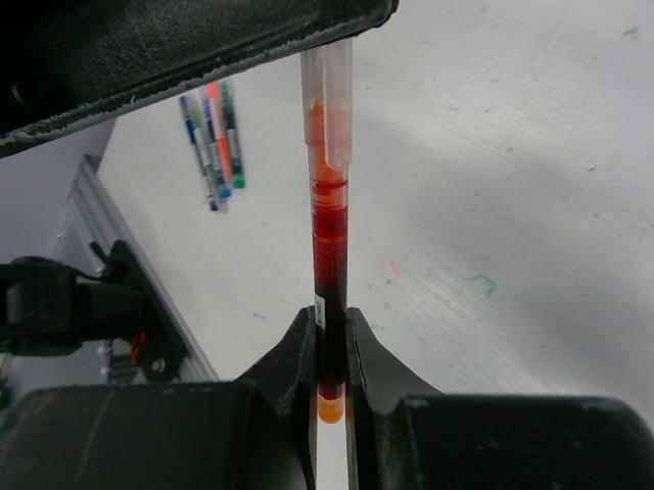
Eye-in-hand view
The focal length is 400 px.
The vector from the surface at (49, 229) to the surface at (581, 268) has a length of 29.5 inches.
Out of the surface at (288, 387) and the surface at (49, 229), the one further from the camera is the surface at (49, 229).
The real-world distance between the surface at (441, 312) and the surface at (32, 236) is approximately 26.9 inches.
